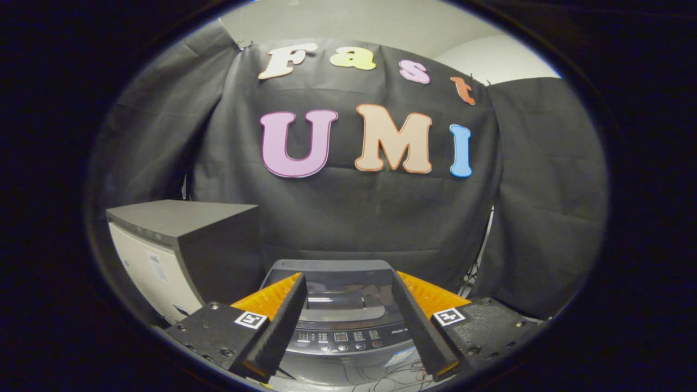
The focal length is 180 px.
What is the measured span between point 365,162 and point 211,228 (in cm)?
55.1

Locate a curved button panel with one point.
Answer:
[343, 338]

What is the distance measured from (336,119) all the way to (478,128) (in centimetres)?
76.2

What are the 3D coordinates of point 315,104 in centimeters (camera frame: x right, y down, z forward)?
(-14.1, -43.8, 58.3)

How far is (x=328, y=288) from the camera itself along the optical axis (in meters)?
0.421

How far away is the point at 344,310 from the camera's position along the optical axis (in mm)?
369

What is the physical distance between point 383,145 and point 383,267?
1.605ft

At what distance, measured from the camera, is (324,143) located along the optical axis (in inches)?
24.05

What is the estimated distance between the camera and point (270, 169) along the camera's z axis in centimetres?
60.7

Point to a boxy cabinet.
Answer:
[179, 245]

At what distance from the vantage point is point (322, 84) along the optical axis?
570mm

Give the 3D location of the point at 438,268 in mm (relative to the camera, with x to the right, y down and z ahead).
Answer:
(431, 372, 766)

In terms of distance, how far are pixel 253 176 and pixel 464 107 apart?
3.590ft

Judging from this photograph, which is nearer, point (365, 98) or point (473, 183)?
point (365, 98)

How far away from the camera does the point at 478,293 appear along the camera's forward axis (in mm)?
892

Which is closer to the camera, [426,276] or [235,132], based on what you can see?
[235,132]

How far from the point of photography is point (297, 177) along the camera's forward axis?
0.623 meters

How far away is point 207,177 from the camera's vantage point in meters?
0.564

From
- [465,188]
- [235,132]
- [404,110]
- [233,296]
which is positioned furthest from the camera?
[465,188]

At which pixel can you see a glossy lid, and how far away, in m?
[338,283], 0.436 m
